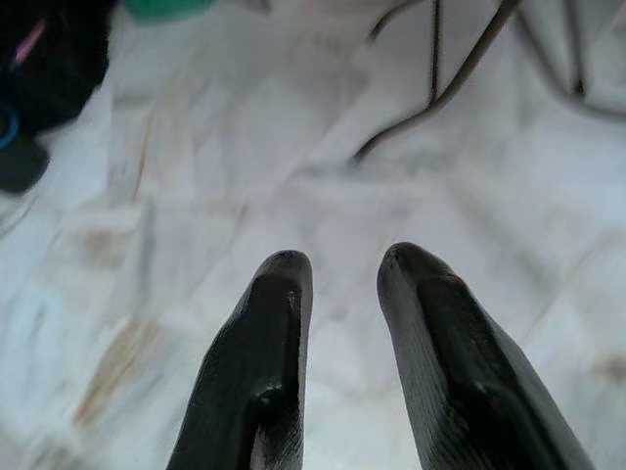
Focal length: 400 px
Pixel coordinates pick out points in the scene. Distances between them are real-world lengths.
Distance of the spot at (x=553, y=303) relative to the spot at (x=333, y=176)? My estimate is 52.3 cm.
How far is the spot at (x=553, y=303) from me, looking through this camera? I'd say 71.5 cm.
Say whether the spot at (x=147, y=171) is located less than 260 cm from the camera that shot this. Yes
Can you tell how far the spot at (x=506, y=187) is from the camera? Maybe 82.7 cm.
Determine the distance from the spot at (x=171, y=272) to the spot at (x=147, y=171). Around 37.9 cm.
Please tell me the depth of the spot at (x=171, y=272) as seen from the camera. It's roughly 98.3 cm from the lens.
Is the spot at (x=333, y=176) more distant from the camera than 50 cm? Yes
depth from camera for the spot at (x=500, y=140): About 86.7 cm from the camera.
